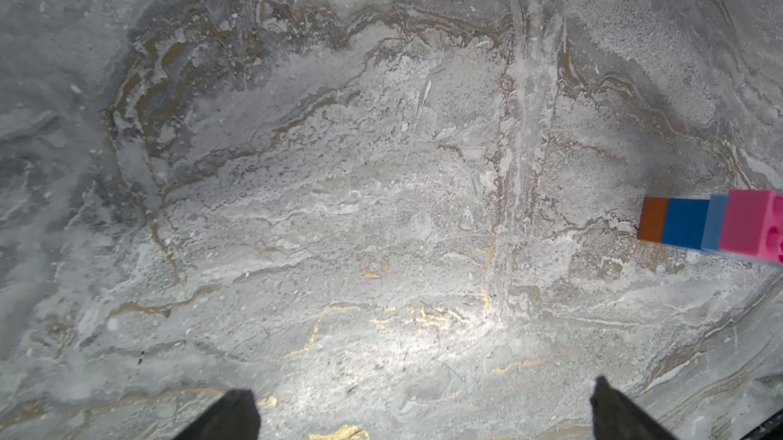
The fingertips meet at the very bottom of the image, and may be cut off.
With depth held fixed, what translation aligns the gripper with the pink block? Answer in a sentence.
The sideways and vertical offset from the gripper's axis to the pink block is 17.0 cm right and 0.5 cm up.
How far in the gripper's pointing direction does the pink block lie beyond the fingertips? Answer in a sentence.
The along-axis distance from the fingertips to the pink block works out to 10.0 cm.
